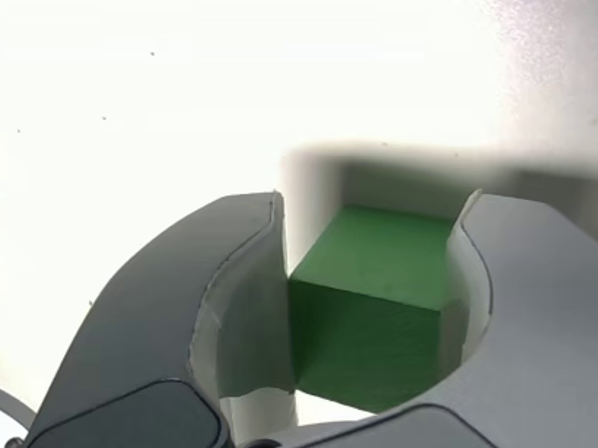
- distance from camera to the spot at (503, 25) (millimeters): 130
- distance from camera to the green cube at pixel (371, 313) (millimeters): 122
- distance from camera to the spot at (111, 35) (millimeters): 173
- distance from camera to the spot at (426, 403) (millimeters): 64
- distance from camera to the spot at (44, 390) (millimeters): 309
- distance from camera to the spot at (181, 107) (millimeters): 176
